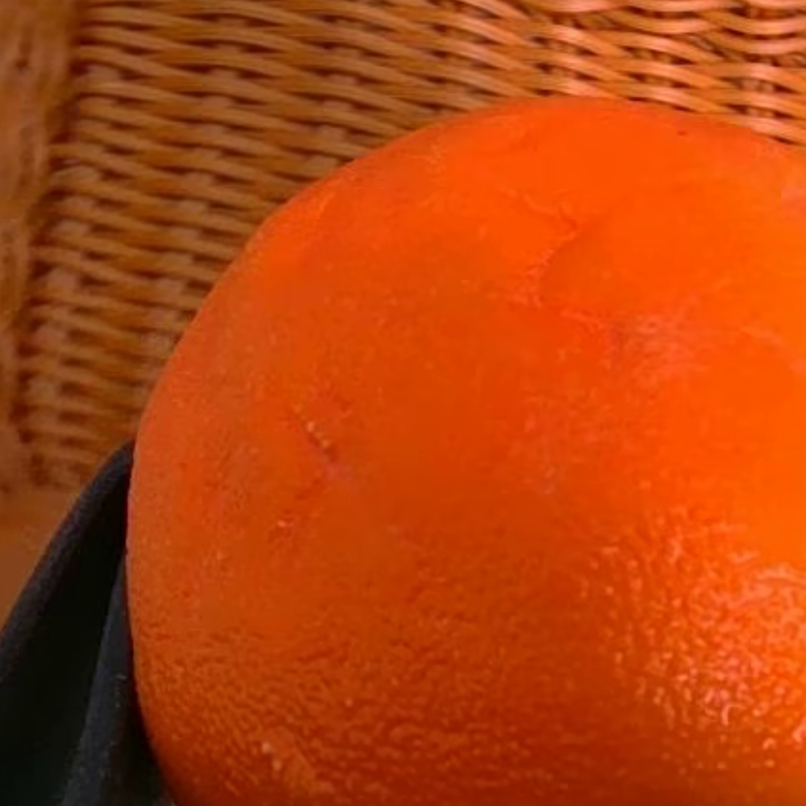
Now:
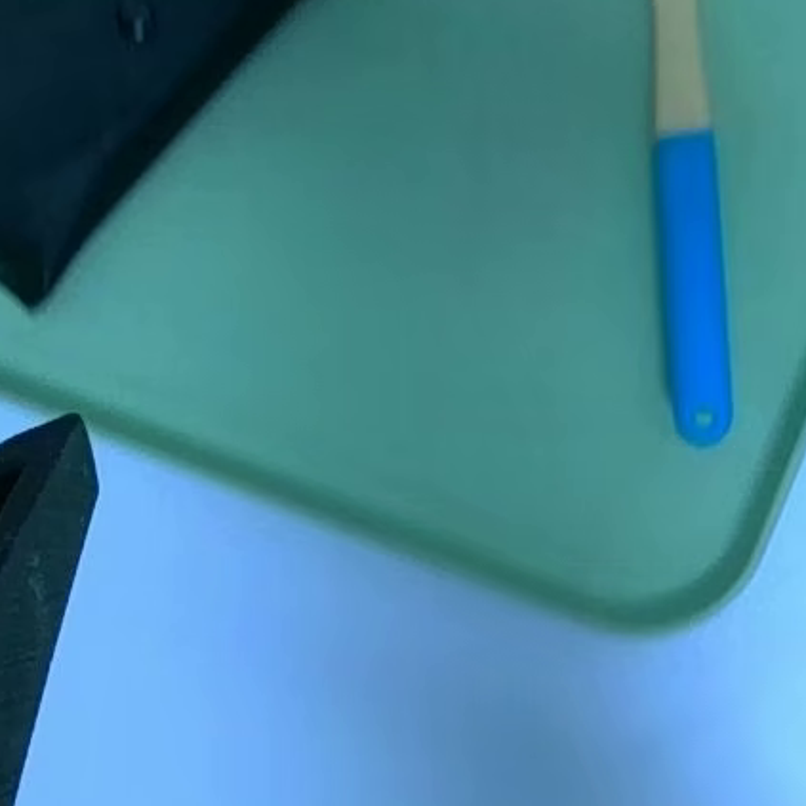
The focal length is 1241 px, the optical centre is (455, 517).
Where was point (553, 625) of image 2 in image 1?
out of view
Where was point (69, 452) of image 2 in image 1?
on the gripper
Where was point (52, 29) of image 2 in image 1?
out of view
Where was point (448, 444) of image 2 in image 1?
out of view
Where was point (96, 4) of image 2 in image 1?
out of view
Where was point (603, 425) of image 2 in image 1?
out of view
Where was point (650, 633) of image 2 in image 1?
out of view
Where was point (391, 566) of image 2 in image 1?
out of view
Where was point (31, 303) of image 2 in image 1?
out of view
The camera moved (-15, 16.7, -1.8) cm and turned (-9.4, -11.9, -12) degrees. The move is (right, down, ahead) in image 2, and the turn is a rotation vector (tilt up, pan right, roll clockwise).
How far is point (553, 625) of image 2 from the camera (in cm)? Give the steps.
In image 1: out of view, so can't triangulate
Depth by eye ≈ 34.6 cm
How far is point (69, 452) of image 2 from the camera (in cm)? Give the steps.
In image 1: it moves with the camera, so can't triangulate
Depth by eye ≈ 11.0 cm
